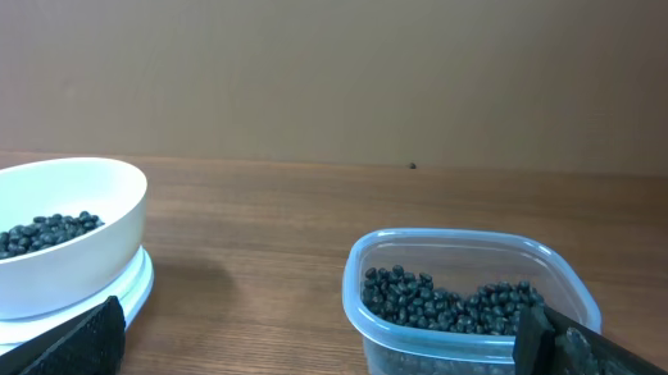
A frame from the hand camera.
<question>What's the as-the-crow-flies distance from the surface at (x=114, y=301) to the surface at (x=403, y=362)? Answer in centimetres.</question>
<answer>21.3 centimetres.</answer>
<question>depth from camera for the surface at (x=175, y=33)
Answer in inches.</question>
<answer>22.2 inches.</answer>
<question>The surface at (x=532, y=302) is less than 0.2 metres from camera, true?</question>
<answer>No.</answer>
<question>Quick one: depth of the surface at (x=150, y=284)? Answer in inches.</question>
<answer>14.4 inches.</answer>
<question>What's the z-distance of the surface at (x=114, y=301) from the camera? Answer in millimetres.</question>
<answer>93 millimetres.</answer>
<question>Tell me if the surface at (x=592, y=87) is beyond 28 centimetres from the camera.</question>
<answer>Yes.</answer>
